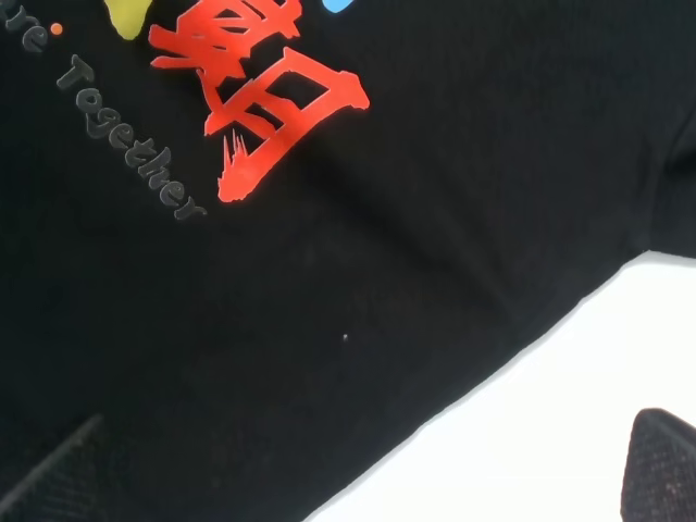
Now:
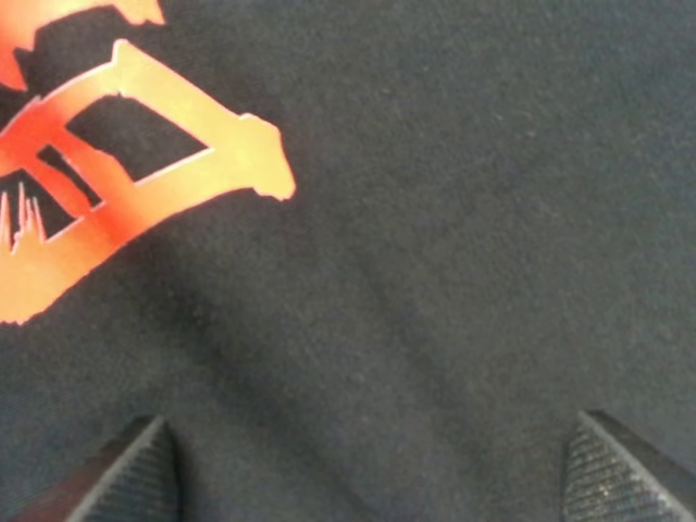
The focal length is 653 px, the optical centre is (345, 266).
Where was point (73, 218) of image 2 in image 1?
[264, 139]
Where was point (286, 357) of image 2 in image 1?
[374, 189]
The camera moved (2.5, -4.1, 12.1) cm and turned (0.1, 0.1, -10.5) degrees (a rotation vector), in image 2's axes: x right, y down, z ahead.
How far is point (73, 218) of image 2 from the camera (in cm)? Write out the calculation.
In image 1: (264, 139)
Lens distortion: small
Corrected for the turn = (264, 139) rotated by (-0.1, -0.1, 10.5) degrees = (287, 127)
Shift in x = 287 − 73 = 214 px
Pixels from centre = 287 − 345 = -58 px
Depth = (focal length × move right − pixels from centre × move ahead) / shift = (653 × 2.5 − (-58) × 12.1) / 214 = (1632.5 − (-701.8)) / 214 = 2334.3 / 214 = 10.9 cm
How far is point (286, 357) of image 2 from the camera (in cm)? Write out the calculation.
In image 1: (374, 189)
Lens distortion: small
Corrected for the turn = (374, 189) rotated by (-0.1, -0.1, 10.5) degrees = (386, 197)
Shift in y = 197 − 357 = -160 px
Pixels from centre = 197 − 266 = -69 px
Depth = (focal length × move down − pixels from centre × move ahead) / shift = (653 × (-4.1) − (-69) × 12.1) / (-160) = (-2677.3 − (-834.9)) / (-160) = -1842.4 / (-160) = 11.5 cm
